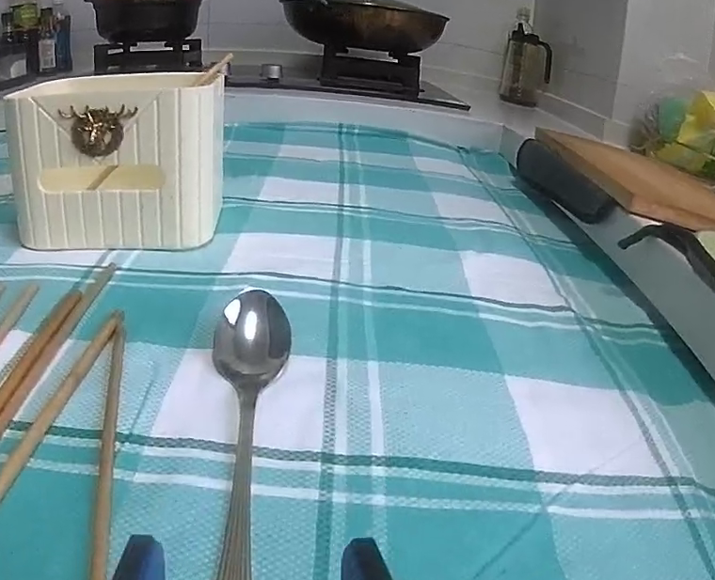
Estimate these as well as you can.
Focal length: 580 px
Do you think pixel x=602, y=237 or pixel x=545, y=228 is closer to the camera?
Pixel x=602, y=237

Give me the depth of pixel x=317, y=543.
0.196m

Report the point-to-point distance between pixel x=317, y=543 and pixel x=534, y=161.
0.593m

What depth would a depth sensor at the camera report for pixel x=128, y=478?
0.209m

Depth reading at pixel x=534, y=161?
0.679m

